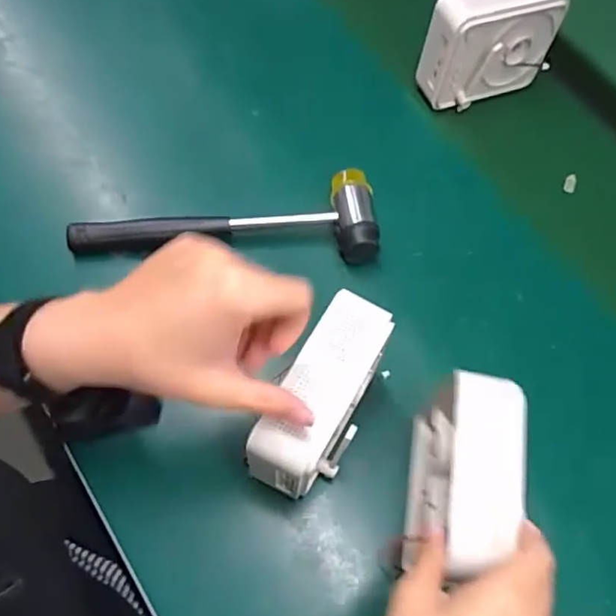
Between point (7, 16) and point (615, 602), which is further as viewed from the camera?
point (7, 16)

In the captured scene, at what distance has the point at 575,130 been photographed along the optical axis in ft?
1.97

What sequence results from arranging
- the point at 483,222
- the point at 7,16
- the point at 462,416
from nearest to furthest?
1. the point at 462,416
2. the point at 483,222
3. the point at 7,16

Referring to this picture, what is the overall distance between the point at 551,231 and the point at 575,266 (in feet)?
0.14

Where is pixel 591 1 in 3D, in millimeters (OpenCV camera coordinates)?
(374, -389, 789)

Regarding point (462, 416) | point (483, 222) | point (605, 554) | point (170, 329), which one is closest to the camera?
point (170, 329)

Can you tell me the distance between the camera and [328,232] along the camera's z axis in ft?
1.61

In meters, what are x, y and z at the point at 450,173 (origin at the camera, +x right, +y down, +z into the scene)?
(0.141, -0.124, 0.562)

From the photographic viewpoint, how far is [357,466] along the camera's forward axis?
0.42 metres

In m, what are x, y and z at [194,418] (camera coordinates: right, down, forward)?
(-0.091, 0.093, 0.432)

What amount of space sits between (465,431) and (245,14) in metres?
0.54

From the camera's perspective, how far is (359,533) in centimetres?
40.1

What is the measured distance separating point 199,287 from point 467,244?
1.032 feet

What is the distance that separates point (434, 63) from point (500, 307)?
25.4 centimetres

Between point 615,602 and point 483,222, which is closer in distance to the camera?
point 615,602

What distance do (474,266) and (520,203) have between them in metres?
0.10

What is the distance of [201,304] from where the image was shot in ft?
0.87

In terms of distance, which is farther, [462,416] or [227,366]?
[462,416]

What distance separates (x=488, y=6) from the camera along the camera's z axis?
540 millimetres

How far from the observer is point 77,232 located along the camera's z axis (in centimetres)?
47.7

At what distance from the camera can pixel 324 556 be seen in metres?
0.39

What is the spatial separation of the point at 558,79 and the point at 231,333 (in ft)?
1.72

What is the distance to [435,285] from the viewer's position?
0.48m
